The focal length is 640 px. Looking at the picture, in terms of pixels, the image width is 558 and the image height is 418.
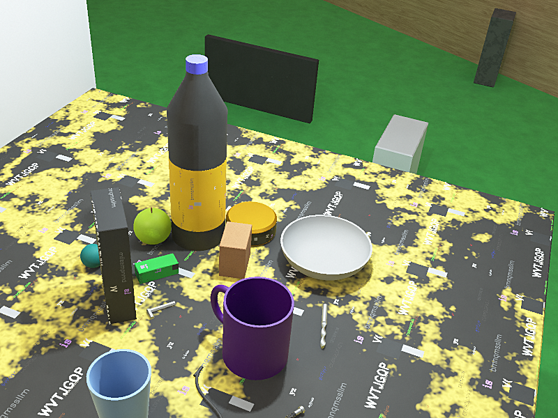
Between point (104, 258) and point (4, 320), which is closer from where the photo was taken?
point (104, 258)

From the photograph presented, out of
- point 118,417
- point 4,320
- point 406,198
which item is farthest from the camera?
point 406,198

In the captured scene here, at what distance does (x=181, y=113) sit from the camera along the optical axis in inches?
35.15

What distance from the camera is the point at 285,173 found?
1.230 metres

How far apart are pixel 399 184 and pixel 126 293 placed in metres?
0.586

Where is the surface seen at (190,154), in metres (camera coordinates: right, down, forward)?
(-0.128, -0.079, 0.921)

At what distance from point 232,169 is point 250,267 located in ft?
0.914

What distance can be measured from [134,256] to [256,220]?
20.2cm

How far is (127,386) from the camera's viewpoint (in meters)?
0.757

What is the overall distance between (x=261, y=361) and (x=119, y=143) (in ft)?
2.086

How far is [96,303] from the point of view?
3.034 ft

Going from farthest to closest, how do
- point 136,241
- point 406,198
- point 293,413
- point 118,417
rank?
point 406,198 → point 136,241 → point 293,413 → point 118,417

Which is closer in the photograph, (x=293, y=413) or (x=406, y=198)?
(x=293, y=413)

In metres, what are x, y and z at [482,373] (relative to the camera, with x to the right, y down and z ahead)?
(0.277, 0.224, 0.870)

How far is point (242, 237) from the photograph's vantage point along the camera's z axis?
3.183ft

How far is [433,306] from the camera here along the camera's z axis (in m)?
0.967

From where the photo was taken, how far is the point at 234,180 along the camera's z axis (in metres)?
1.198

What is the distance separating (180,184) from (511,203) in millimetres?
632

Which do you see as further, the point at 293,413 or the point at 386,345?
the point at 386,345

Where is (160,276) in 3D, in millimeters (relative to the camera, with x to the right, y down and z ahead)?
(-180, 103, 972)

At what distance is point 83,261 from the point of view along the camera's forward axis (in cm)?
96.5

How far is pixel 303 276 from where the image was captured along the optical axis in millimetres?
1000

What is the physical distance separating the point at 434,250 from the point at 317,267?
0.210 m
